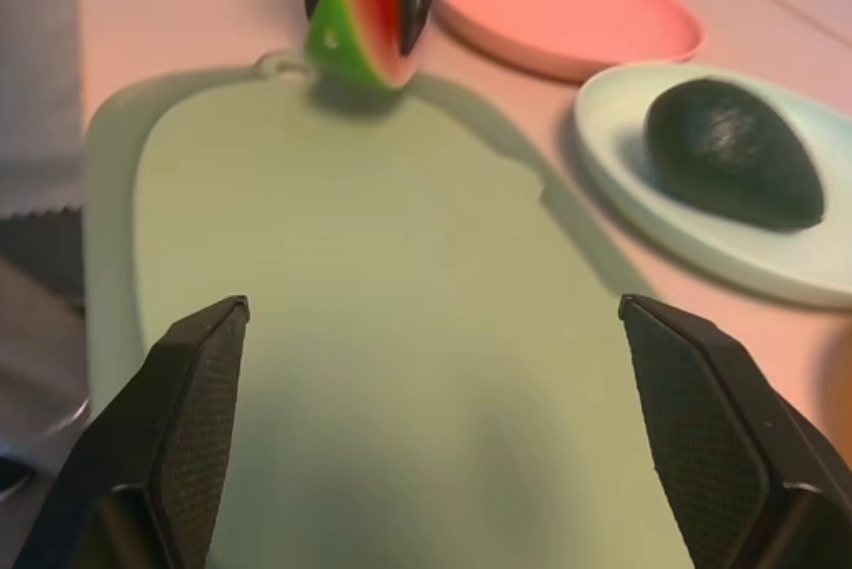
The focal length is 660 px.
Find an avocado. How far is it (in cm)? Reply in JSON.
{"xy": [730, 156], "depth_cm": 29.5}
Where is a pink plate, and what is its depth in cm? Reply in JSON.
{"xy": [557, 14], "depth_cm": 46.8}
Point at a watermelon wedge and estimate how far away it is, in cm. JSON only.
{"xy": [353, 27], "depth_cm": 29.2}
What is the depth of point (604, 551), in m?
0.196
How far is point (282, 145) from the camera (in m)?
0.315
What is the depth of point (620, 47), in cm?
44.3
